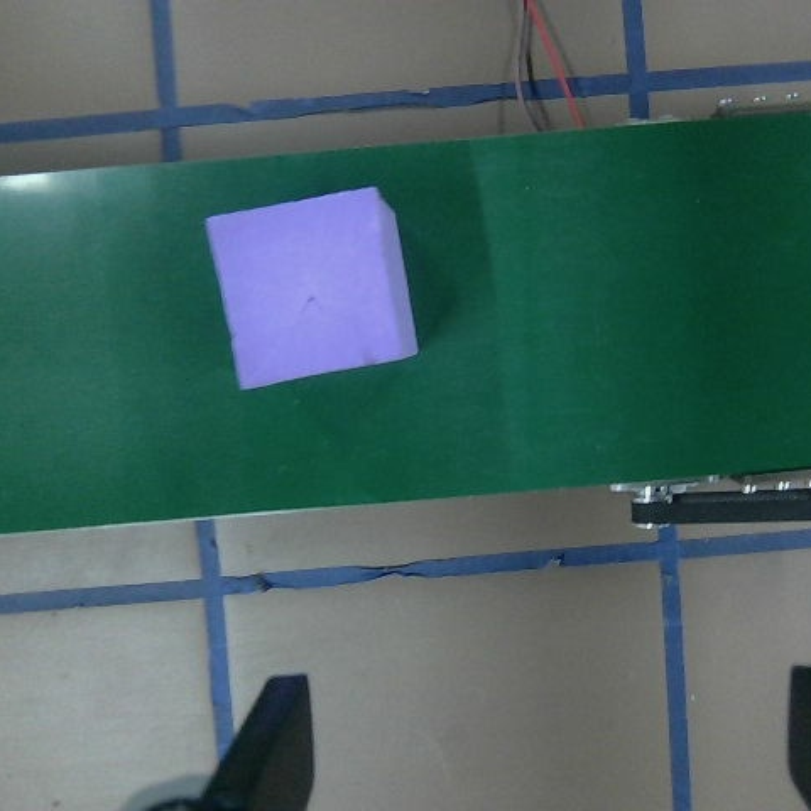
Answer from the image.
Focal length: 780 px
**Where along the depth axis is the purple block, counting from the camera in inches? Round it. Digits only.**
12

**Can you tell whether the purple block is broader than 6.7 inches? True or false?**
false

